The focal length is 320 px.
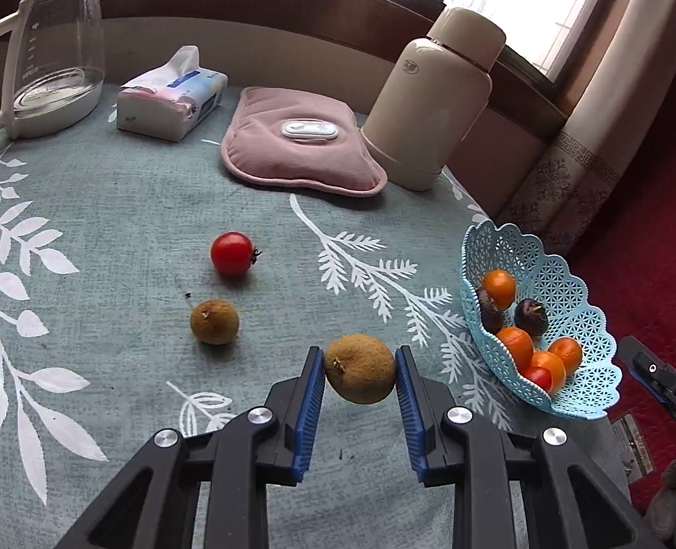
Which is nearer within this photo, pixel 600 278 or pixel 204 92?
pixel 204 92

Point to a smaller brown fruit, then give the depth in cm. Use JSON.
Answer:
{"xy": [214, 320], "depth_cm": 16.0}

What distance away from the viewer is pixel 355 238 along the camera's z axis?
274mm

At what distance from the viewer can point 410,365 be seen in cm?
10.4

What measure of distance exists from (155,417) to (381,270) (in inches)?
7.80

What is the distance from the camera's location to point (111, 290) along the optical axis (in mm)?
164

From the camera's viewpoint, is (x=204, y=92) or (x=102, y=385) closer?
(x=102, y=385)

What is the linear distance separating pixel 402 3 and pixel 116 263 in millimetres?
712

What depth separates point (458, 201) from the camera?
0.410m

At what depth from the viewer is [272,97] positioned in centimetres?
35.1

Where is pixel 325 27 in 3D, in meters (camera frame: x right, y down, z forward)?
(-0.030, -0.419, 0.420)

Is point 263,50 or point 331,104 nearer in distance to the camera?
point 331,104

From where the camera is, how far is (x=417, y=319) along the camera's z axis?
0.788ft

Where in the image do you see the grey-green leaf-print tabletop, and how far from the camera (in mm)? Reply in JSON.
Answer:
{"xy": [106, 223], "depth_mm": 189}

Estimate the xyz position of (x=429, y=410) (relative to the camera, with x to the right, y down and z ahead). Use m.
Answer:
(0.025, 0.037, 0.079)

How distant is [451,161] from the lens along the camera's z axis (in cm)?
73.6

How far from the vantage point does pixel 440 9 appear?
1.623 feet

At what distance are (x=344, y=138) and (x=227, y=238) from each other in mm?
185

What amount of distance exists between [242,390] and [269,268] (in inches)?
3.62
